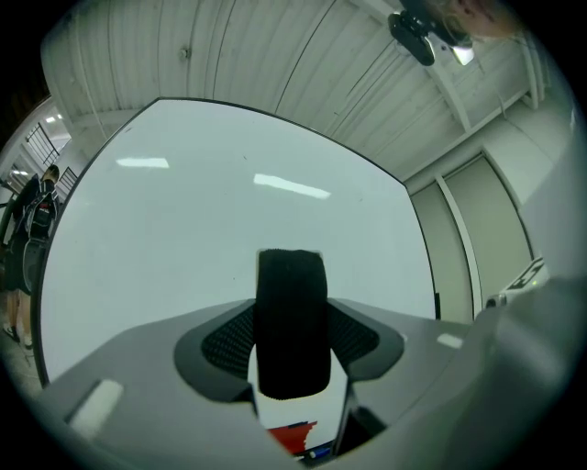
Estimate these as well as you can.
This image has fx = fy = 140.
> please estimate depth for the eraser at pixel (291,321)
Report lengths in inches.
3.3
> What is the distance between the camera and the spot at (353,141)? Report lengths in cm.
135.9
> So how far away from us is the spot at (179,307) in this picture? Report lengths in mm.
137
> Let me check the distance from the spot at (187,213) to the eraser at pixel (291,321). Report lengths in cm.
21.0
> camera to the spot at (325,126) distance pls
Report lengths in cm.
123.2
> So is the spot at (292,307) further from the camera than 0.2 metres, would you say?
No.
